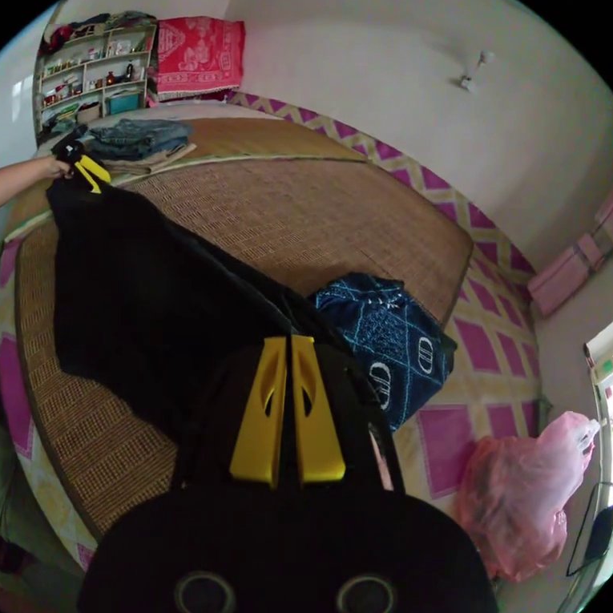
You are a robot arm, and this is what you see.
Looking through the camera, point column 372, row 263 is about 768 millimeters away.
Looking through the camera, point column 151, row 388 is about 294 millimeters away.
Looking through the camera, point column 235, row 193 is about 779 millimeters away.
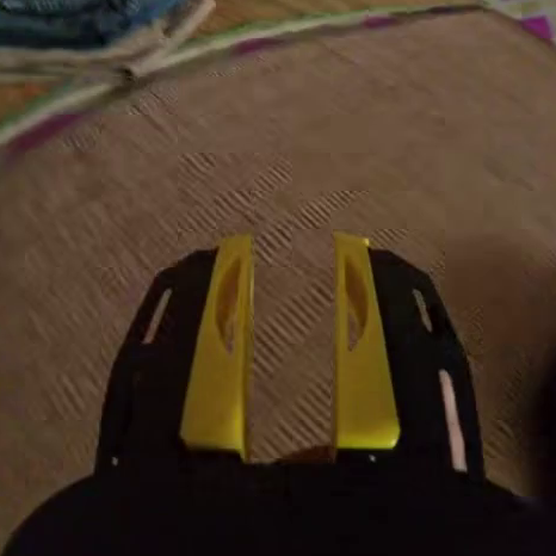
Looking through the camera, point column 197, row 128 is about 464 millimeters away.
Looking through the camera, point column 547, row 482 is about 274 millimeters away.
Looking through the camera, point column 431, row 49 is about 718 millimeters away.
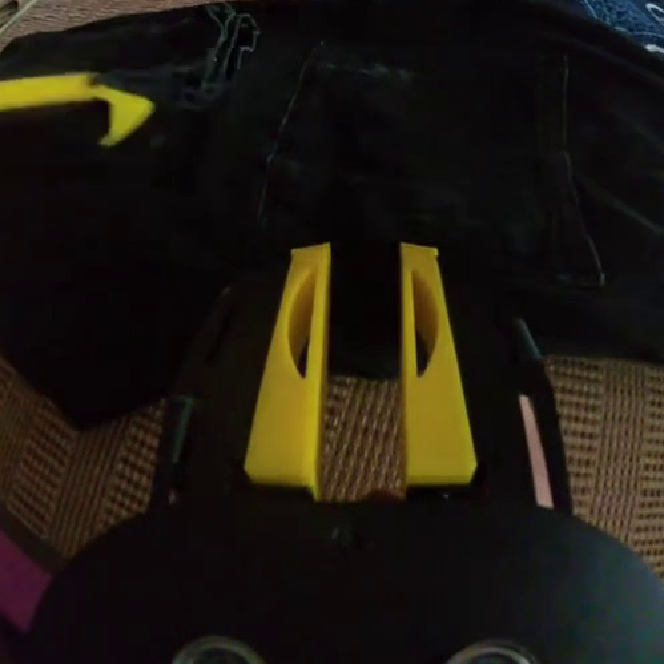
Looking through the camera, point column 554, row 190 is about 206 millimeters away.
Looking through the camera, point column 471, row 113 is about 229 millimeters away.
Looking through the camera, point column 504, row 88 is about 231 millimeters away.
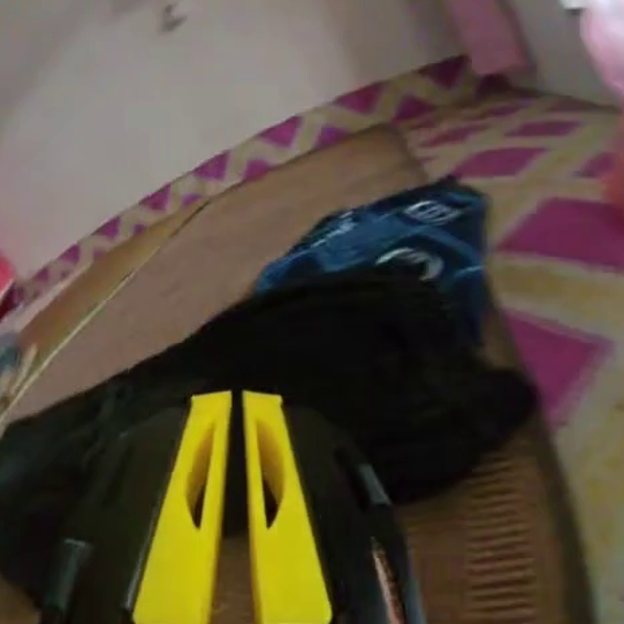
Looking through the camera, point column 433, row 131 is about 1468 millimeters away.
Looking through the camera, point column 131, row 153 is about 2373 millimeters away.
Looking through the camera, point column 390, row 370 is about 364 millimeters away.
